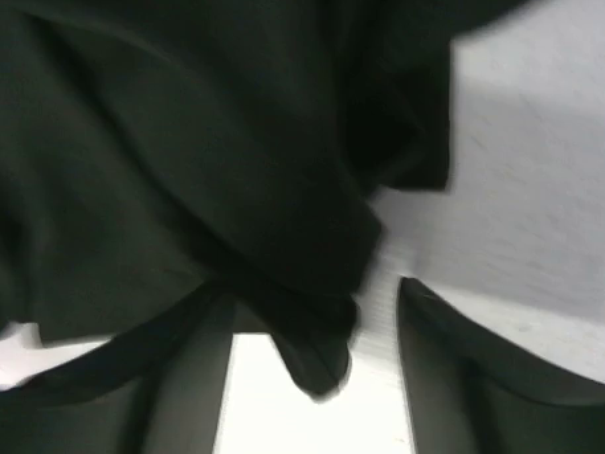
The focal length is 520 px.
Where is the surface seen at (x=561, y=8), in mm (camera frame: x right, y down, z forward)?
(52, -44, 101)

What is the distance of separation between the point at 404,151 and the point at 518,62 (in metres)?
0.031

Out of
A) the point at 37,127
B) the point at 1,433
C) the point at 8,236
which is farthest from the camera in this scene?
the point at 8,236

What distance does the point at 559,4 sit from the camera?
0.332 feet

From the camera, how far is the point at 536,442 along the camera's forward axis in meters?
0.055

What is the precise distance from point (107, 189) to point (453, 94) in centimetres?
10.3

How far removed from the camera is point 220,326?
0.131 meters

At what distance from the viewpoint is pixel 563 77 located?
108mm

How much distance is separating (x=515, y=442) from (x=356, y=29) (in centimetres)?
8.0

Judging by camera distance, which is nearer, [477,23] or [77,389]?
[77,389]

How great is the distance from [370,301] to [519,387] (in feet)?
0.311

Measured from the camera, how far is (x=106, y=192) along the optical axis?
0.524ft

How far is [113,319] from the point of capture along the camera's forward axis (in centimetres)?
18.8

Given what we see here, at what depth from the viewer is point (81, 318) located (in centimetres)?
19.3

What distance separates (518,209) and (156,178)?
0.095m

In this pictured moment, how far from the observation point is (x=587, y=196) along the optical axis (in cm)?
12.1

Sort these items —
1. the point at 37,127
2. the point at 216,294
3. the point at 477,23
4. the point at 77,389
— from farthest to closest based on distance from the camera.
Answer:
1. the point at 37,127
2. the point at 216,294
3. the point at 477,23
4. the point at 77,389

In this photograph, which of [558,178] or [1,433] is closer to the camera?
[1,433]

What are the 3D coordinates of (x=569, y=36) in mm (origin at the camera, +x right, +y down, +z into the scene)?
(55, -39, 104)

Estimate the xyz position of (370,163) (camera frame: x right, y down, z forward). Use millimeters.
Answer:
(16, -15, 122)

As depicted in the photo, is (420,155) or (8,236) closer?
(420,155)

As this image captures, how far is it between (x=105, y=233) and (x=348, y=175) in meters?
0.089

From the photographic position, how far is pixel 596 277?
13.1 cm
